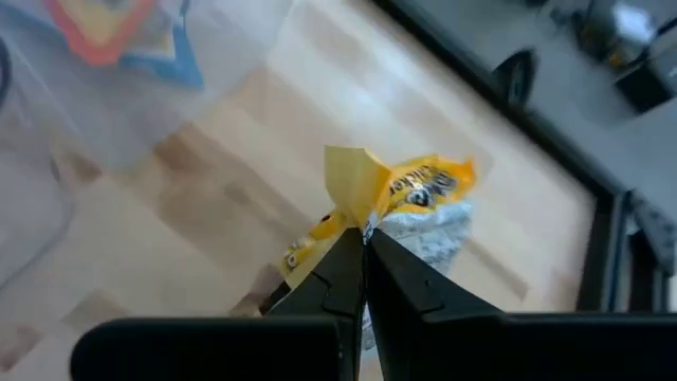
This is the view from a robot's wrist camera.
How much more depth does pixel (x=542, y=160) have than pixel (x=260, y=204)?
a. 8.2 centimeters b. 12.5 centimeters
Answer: b
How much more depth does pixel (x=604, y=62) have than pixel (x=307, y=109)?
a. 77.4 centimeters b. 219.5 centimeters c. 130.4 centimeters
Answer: b
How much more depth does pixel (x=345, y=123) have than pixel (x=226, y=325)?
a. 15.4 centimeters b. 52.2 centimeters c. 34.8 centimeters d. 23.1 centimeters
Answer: d
